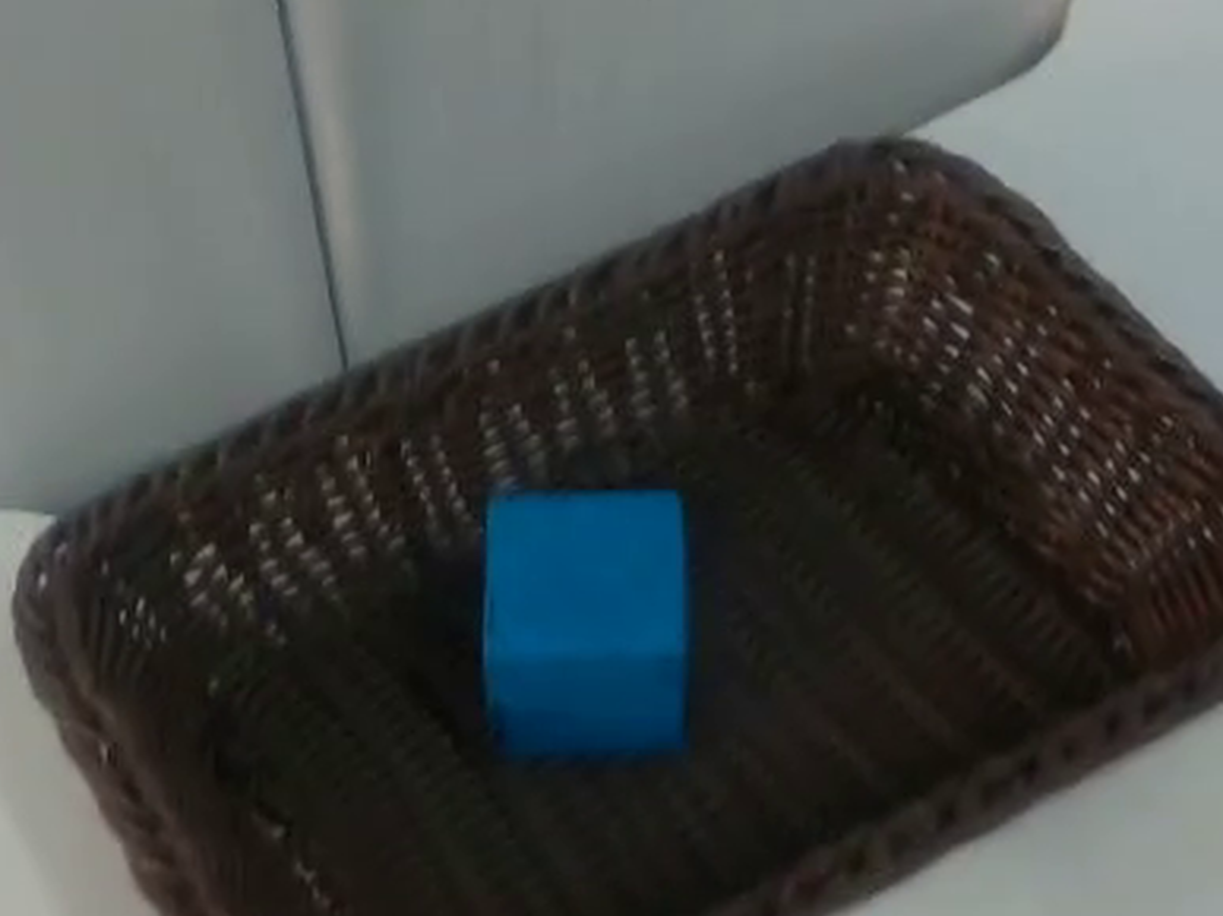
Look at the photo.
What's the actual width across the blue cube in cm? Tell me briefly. 4.9 cm, roughly.
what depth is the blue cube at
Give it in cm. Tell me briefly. The depth is 46.6 cm.
